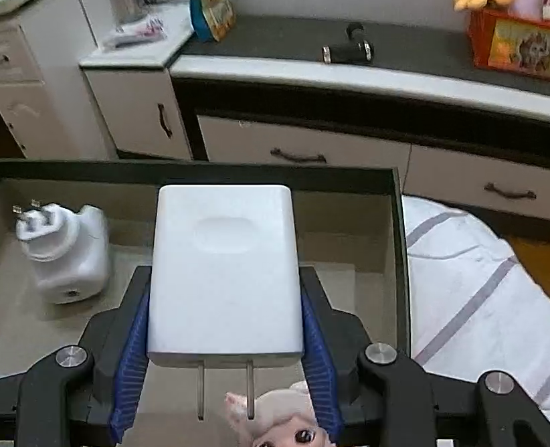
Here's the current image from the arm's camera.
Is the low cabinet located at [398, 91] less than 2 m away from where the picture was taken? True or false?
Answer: true
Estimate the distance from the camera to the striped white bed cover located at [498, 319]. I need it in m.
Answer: 0.206 m
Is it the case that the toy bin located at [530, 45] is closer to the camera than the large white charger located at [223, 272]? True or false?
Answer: false
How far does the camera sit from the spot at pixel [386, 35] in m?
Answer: 1.038 m
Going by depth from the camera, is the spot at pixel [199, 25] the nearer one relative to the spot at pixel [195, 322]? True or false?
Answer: false
